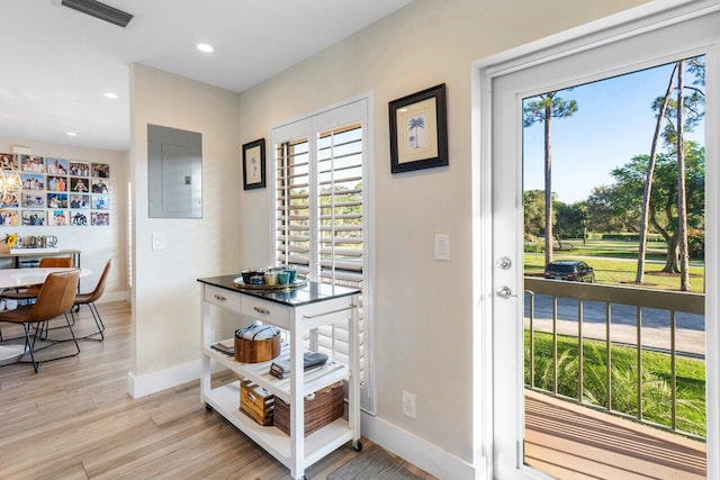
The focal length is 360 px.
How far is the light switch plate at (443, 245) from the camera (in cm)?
176.4
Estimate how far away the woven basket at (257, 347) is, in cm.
209.4
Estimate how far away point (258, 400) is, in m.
2.074
